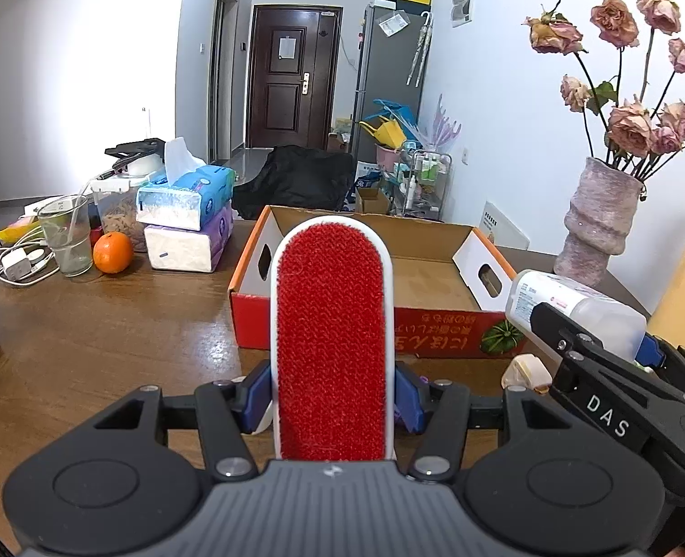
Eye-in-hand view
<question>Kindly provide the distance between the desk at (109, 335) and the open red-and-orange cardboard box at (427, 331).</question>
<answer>~34.8 centimeters</answer>
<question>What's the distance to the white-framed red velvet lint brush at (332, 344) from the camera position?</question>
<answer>~13.3 centimeters</answer>
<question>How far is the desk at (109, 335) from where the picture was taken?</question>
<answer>~31.6 centimeters</answer>
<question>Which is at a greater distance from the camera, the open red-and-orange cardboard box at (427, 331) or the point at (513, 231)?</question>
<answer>The point at (513, 231)</answer>
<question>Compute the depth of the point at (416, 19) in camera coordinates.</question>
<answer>~220.4 centimeters</answer>
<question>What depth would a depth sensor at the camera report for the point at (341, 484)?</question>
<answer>~5.3 centimeters</answer>
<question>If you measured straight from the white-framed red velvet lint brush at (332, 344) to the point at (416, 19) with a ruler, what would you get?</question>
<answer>~310.4 centimeters</answer>
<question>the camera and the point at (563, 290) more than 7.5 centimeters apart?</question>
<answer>Yes</answer>
